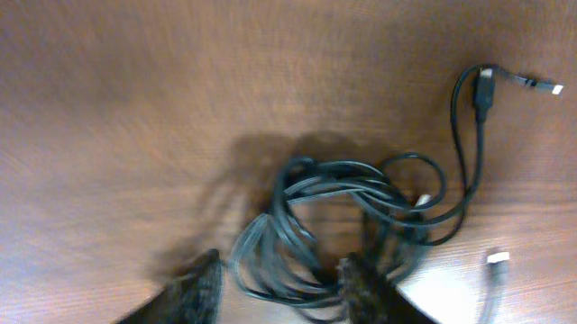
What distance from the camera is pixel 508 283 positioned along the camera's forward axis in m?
0.26

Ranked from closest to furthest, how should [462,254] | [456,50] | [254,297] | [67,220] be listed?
1. [67,220]
2. [254,297]
3. [456,50]
4. [462,254]

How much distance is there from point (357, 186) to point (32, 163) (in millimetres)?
165

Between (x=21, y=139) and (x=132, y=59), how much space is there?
2.41 inches

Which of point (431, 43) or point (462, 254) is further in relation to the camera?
point (462, 254)

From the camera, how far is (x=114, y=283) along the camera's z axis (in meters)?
0.15

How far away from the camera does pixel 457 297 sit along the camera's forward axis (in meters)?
0.24

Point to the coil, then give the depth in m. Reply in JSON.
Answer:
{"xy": [297, 226], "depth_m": 0.174}

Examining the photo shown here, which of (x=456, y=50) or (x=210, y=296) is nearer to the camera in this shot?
(x=210, y=296)

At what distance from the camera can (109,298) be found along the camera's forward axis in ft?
0.50

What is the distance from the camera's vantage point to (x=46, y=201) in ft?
0.46

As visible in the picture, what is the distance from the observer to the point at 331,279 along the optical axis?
193mm

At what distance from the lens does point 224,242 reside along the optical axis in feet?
0.56

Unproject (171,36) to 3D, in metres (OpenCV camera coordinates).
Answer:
(-0.059, -0.063, 0.146)

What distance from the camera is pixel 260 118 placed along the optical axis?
0.544ft

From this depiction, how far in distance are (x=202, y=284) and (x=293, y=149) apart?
11.3 centimetres

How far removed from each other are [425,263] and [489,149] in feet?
0.33

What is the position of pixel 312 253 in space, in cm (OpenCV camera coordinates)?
(1.5, 5.7, 18.5)
